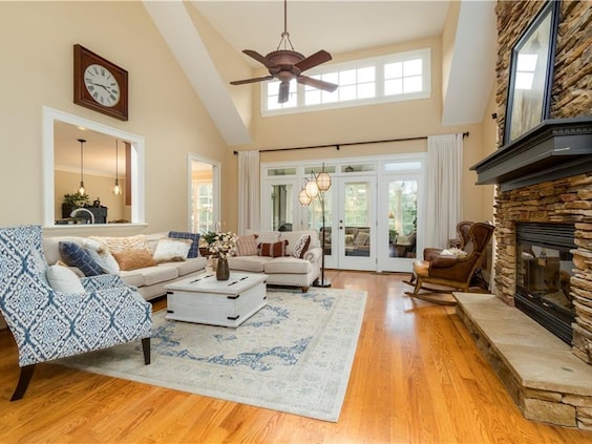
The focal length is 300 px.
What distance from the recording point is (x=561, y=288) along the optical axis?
238 centimetres

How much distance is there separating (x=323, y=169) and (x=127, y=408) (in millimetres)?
5142

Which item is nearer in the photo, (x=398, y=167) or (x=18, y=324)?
(x=18, y=324)

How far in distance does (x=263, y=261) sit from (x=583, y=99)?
374 cm

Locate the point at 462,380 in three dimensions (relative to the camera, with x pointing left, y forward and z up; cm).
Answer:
(-117, 213, -112)

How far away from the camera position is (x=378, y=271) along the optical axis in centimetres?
616

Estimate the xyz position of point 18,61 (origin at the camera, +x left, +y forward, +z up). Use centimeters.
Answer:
(297, 320, 172)

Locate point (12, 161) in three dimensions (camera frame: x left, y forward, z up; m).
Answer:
(3.00, 3.16, 0.64)

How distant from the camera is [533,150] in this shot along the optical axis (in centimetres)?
208

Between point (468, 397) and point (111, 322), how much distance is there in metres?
2.45

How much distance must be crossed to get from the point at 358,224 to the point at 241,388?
4.76m

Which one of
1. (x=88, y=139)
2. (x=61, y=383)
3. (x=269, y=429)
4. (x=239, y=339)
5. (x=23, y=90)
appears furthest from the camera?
(x=88, y=139)

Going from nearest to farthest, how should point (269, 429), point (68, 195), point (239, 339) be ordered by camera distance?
point (269, 429)
point (239, 339)
point (68, 195)

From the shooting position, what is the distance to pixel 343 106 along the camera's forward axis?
632cm

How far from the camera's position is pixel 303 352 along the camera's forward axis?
2516 mm

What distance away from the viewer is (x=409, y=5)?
15.8 feet

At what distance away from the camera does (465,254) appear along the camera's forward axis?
397cm

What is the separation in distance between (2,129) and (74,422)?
3.06 meters

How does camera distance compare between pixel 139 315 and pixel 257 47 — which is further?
pixel 257 47

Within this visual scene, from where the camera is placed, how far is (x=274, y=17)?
510cm

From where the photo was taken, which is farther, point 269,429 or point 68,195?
point 68,195

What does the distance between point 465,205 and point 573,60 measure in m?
3.79

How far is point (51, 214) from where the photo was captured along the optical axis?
11.6ft
